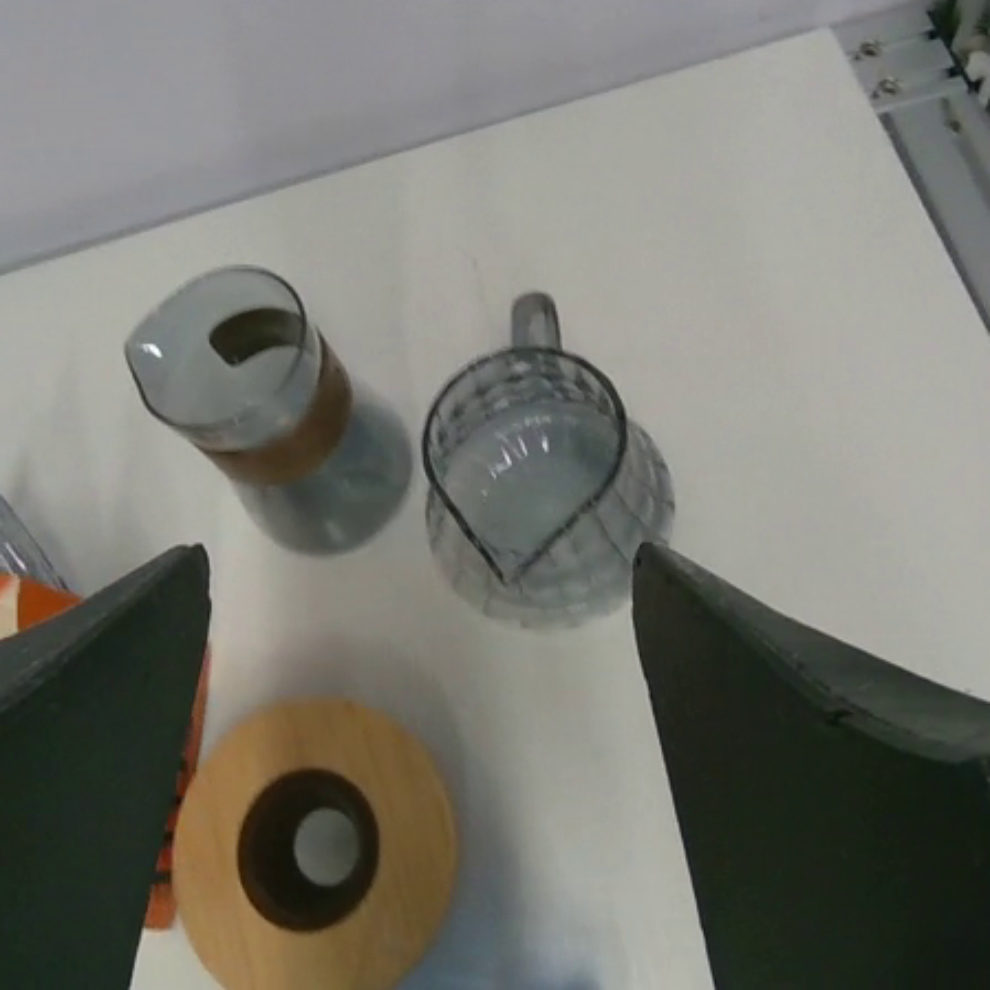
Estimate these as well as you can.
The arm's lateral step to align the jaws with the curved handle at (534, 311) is 5.8 cm right.
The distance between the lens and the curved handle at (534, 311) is 44.9 cm.
